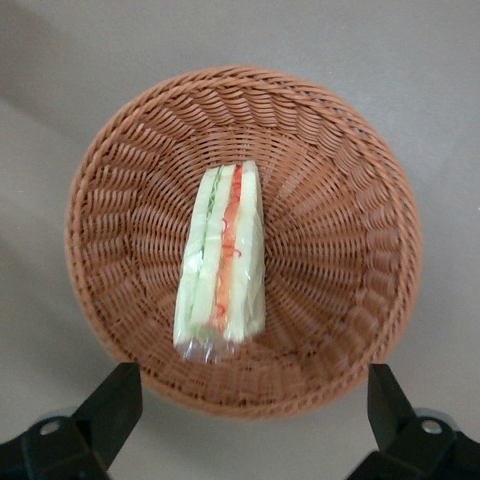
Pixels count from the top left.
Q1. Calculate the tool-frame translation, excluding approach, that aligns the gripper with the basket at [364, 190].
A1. Move the gripper 0.077 metres right and 0.070 metres up.

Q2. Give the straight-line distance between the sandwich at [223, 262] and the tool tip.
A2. That's about 0.116 metres.

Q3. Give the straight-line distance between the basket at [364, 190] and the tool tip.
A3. That's about 0.200 metres.

